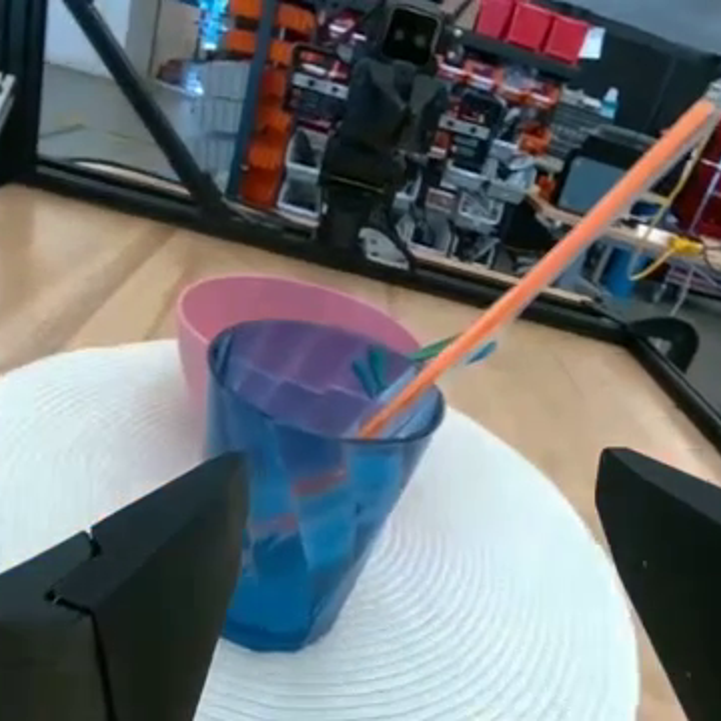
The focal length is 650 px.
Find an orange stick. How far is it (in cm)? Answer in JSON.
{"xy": [667, 149], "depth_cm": 23.4}
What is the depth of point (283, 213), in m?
0.86
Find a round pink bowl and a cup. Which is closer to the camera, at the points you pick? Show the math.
Round pink bowl: pixel (227, 301), depth ≈ 41.8 cm
Cup: pixel (271, 387), depth ≈ 27.6 cm
Compare the depths: 27.6 < 41.8
Closer: cup
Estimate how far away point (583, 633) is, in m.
0.32
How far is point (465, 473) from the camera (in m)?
0.42
